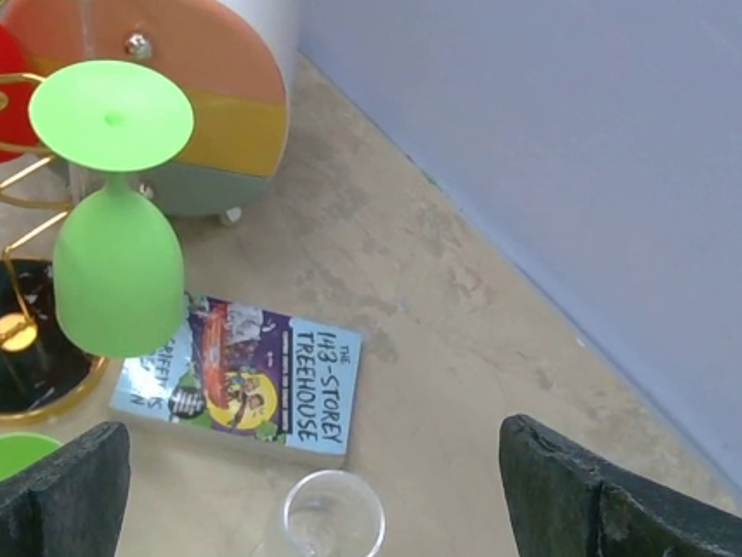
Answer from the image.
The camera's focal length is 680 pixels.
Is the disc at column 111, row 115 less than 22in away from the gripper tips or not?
yep

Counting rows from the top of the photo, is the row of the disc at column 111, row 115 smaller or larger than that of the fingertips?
smaller

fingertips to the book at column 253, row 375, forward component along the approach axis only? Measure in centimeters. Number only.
27.5

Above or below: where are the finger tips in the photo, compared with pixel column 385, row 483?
above

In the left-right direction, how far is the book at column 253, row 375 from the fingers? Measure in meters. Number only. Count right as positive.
-0.050

